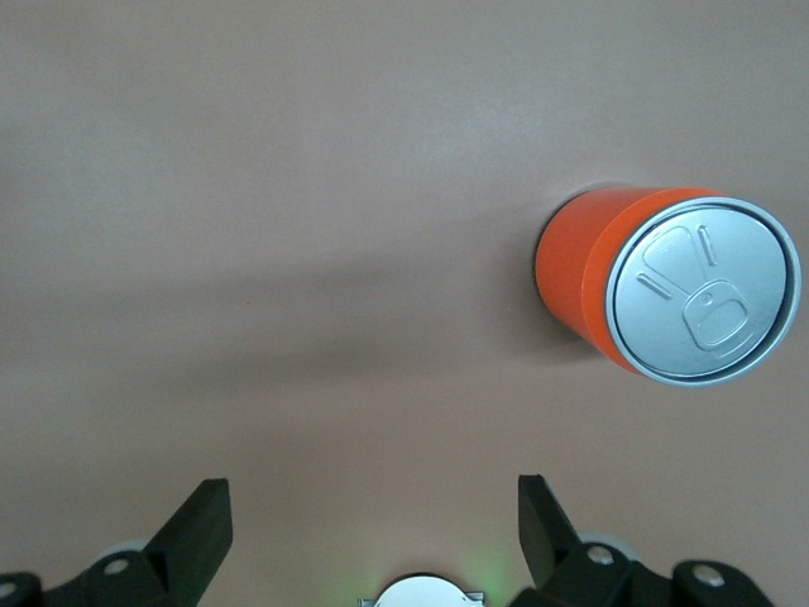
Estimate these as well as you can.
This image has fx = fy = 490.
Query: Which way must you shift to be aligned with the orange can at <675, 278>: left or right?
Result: right
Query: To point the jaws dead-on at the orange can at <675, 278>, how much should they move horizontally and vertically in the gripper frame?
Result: right 0.233 metres / up 0.054 metres
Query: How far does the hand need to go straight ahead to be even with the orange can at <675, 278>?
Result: 0.242 metres
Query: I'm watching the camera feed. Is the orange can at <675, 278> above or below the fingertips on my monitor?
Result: above
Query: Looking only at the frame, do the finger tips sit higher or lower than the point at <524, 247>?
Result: lower
